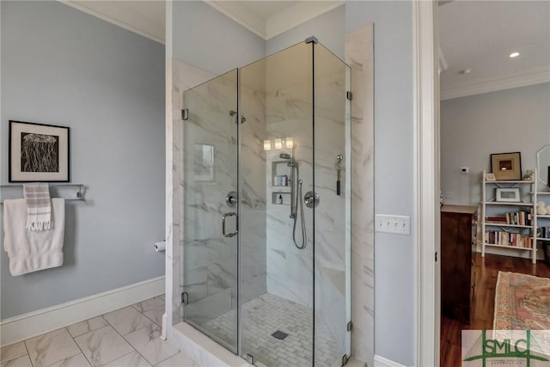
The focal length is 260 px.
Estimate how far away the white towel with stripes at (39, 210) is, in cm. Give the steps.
Edges: (35, 183), (40, 231)
True size ~ 39.3 cm
Size in pixels = sqrt((40 - 35)**2 + (231 - 183)**2) = 48 px
Distance from the camera = focal length * true size / size in pixels = 260 * 39.3 / 48 = 212.9 cm
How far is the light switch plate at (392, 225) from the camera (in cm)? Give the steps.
Edges: (374, 223), (410, 225)
True size ~ 21.1 cm
Size in pixels = sqrt((410 - 374)**2 + (225 - 223)**2) = 36 px
Distance from the camera = focal length * true size / size in pixels = 260 * 21.1 / 36 = 152.4 cm
